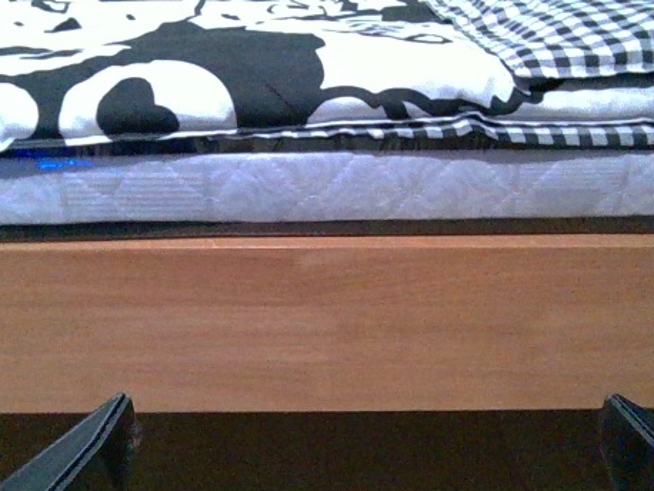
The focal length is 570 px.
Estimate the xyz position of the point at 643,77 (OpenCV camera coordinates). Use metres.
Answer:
(0.228, -0.121, 0.422)

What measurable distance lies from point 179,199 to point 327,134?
0.115m

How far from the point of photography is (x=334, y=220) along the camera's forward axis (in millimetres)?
429

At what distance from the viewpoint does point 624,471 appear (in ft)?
0.293

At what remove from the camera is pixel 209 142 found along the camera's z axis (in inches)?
15.59

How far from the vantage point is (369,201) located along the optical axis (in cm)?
42.0

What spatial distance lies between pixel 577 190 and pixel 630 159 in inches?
1.61

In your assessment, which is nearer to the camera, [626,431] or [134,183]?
[626,431]

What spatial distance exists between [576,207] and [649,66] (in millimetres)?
110

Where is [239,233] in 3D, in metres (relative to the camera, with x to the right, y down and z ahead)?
(-0.065, -0.009, 0.421)

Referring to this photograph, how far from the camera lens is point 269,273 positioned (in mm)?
406

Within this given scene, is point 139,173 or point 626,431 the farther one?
point 139,173

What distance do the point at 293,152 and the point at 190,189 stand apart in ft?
0.254

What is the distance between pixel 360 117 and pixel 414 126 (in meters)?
0.038

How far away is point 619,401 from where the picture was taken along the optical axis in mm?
94

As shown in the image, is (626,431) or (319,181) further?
(319,181)

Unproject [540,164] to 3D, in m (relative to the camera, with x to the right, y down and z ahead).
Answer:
(0.153, -0.057, 0.415)

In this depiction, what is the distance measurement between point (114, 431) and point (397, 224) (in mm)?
359

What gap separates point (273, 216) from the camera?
0.420 m

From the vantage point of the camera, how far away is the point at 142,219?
1.350 ft

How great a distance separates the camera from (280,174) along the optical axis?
0.406 m
